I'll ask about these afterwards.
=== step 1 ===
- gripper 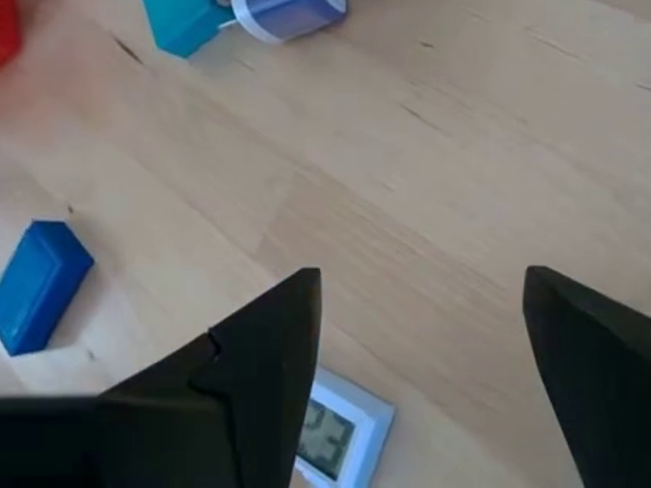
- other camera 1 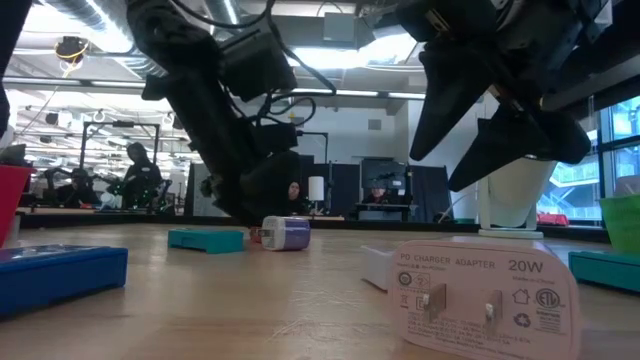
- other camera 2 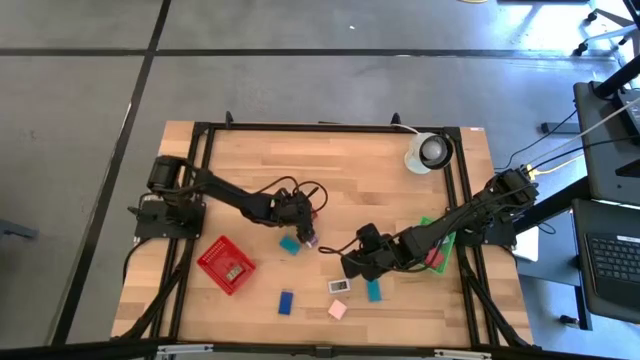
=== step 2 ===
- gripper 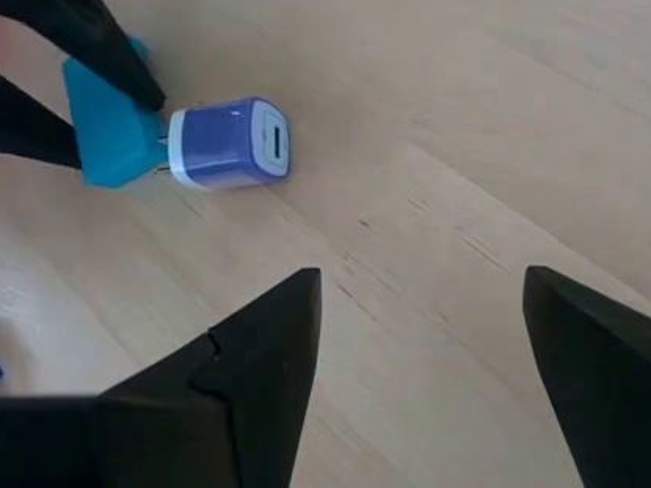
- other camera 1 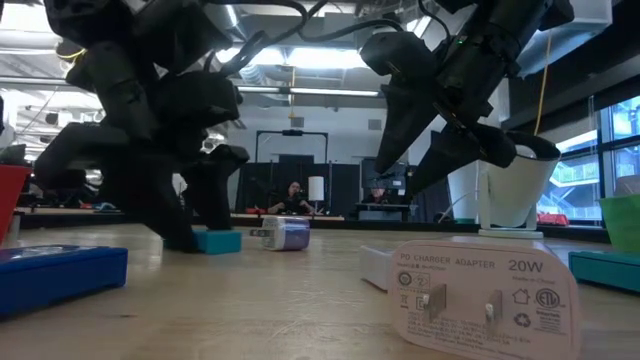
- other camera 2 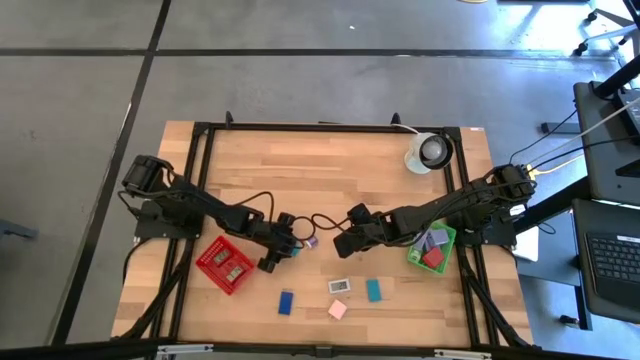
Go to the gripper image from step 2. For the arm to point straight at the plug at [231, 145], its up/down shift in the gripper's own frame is 12 mm up.
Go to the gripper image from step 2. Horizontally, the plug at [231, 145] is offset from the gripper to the left.
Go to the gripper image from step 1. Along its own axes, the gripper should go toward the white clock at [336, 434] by 26 mm to the left and 81 mm down.
